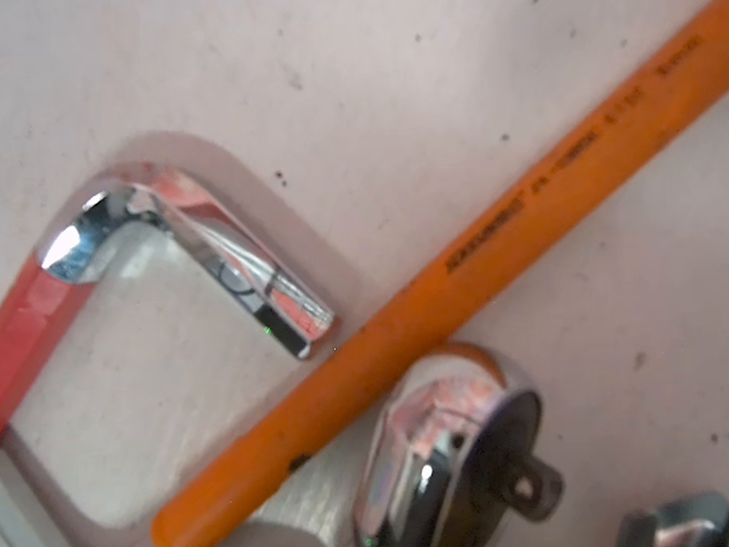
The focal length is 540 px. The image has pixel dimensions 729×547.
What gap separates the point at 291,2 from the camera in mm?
93

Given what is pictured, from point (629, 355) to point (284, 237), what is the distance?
6.1cm

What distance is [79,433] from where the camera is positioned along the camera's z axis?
0.110m

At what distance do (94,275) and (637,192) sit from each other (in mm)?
95

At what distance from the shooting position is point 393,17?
0.089m

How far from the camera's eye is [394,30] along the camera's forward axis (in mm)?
89

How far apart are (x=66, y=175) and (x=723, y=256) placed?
0.115 metres

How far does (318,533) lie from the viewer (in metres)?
0.100

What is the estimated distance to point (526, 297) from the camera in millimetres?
87

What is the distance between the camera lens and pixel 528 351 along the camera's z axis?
8.8 centimetres

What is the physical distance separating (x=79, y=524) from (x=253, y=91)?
90 millimetres

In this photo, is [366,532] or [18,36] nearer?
[366,532]

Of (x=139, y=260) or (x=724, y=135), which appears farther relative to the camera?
(x=139, y=260)

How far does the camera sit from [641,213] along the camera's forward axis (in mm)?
83

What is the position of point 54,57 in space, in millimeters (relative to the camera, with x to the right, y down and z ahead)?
(-58, -38, 104)

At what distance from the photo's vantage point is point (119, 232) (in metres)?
0.098

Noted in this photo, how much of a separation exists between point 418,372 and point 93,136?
0.074 m

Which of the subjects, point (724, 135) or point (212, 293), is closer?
point (724, 135)

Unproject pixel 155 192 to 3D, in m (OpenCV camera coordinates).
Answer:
(-0.035, -0.012, 0.091)

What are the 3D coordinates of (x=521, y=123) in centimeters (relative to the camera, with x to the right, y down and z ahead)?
(2.5, -2.2, 8.6)

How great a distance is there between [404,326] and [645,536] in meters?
0.049
